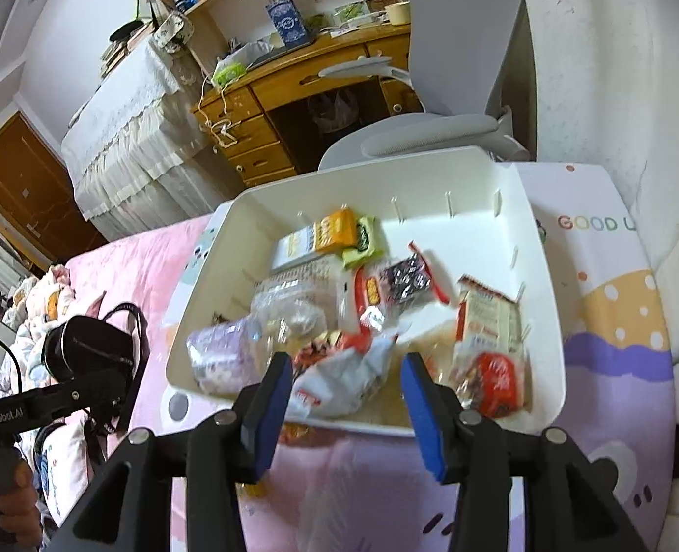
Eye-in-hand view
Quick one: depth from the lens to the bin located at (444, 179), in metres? approx. 0.286 m
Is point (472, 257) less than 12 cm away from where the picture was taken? no
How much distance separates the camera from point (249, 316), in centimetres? approx. 23.4 cm
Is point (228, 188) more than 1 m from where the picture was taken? yes
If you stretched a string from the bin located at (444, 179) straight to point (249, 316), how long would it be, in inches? approx. 9.0 in
